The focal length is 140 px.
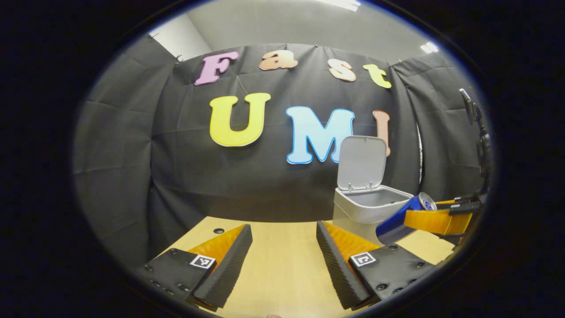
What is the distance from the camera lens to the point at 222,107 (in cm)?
67.1

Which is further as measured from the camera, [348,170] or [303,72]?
[303,72]

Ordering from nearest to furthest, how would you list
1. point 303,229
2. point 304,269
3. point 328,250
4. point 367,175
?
point 328,250
point 304,269
point 367,175
point 303,229

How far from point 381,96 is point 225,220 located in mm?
1367

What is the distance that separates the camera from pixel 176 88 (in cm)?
66.2

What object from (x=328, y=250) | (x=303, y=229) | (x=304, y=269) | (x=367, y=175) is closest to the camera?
(x=328, y=250)

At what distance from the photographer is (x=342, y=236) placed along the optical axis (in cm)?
10.2

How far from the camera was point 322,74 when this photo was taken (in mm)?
676

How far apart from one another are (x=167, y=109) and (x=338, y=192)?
1132 mm

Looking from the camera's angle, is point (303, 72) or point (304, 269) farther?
point (303, 72)

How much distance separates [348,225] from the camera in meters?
0.333

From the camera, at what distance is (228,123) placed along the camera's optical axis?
67.5cm

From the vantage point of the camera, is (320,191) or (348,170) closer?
(348,170)

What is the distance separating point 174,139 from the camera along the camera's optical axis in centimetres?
67.2

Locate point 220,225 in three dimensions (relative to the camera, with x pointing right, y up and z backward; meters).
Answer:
(-0.328, -0.383, -0.645)

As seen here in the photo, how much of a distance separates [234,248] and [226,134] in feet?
2.240

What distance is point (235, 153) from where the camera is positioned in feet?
2.251

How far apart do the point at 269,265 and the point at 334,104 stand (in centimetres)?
90.6

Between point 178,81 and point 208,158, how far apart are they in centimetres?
76.1

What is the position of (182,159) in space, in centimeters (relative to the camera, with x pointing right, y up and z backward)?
(-58.1, 2.2, -67.8)

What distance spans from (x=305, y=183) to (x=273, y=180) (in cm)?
15.9

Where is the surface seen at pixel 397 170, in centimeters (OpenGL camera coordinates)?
(77.4, -5.5, -71.3)

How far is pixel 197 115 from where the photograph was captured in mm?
674
